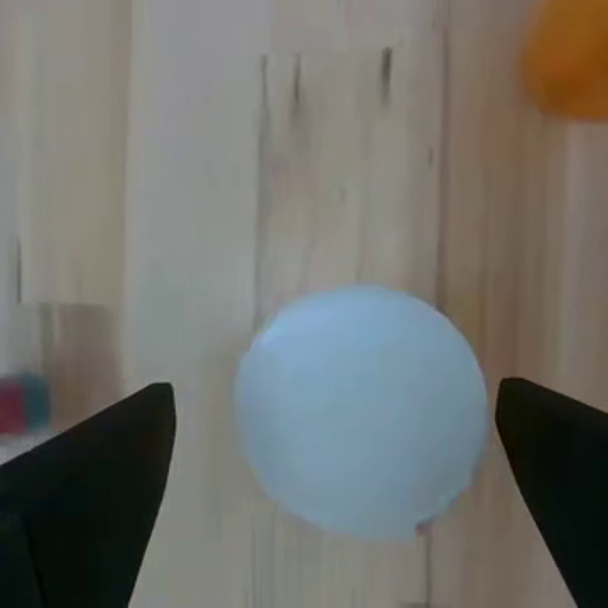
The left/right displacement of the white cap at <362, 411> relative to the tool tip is 3 millimetres to the right.
